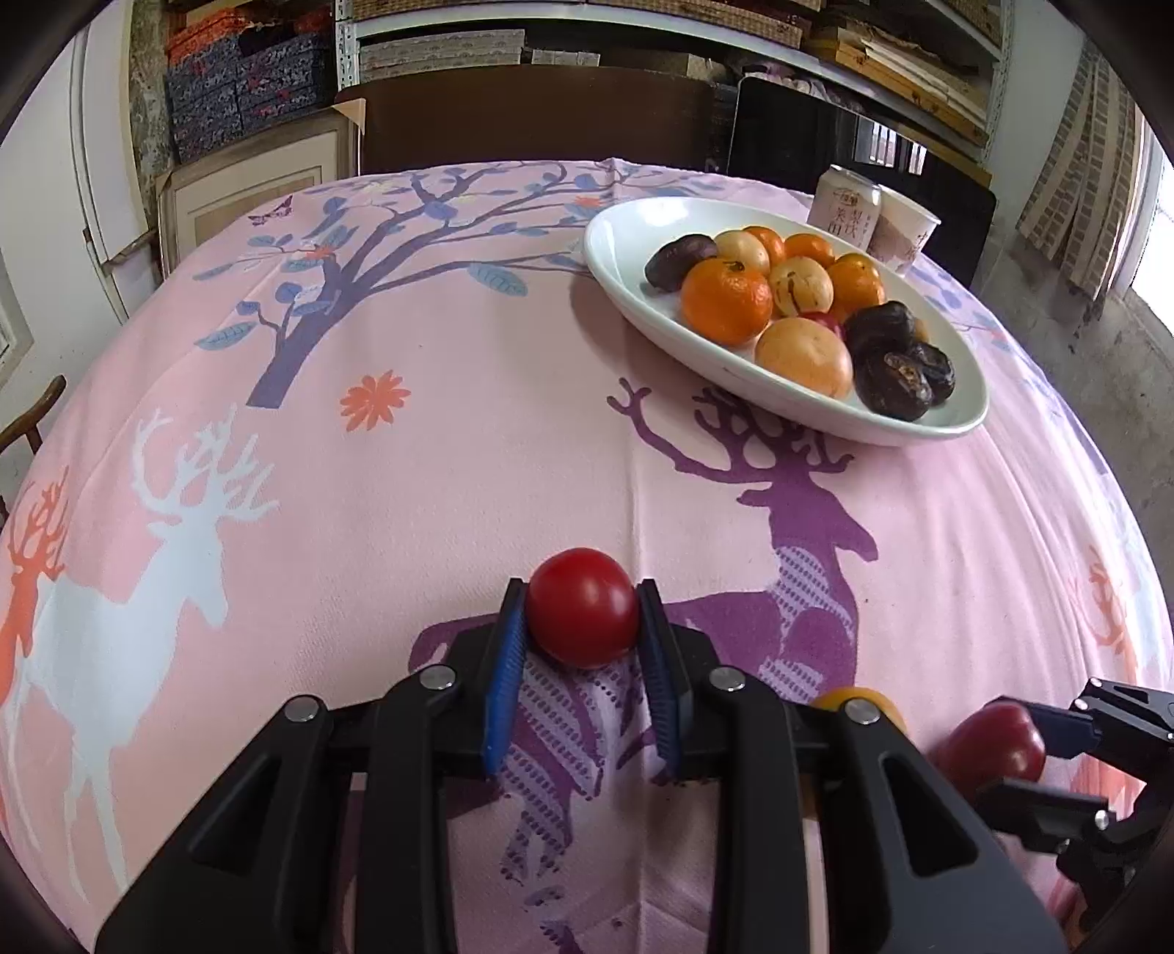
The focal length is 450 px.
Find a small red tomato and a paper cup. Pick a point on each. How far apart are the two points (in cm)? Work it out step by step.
Small red tomato: pixel (580, 597), depth ≈ 10.5 cm
Paper cup: pixel (902, 230), depth ≈ 29.2 cm
Difference across the image ≈ 40.3 cm
Depth difference = 29.2 - 10.5 = 18.7 cm
Distance = √(difference across the image² + depth difference²) = √(40.3² + 18.7²) = 44.4 cm
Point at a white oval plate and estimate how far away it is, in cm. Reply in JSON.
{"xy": [625, 233], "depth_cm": 24.5}
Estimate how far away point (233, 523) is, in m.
0.13
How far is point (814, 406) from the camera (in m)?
0.14
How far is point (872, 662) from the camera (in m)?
0.12
